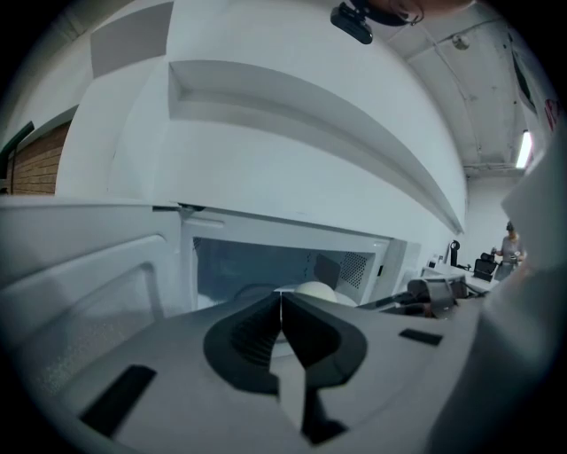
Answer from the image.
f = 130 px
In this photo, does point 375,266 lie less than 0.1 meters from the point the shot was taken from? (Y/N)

N

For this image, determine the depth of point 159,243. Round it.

0.08 meters

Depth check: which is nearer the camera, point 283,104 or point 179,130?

point 179,130

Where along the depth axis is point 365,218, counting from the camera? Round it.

0.62 meters

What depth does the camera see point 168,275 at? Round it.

0.10 meters

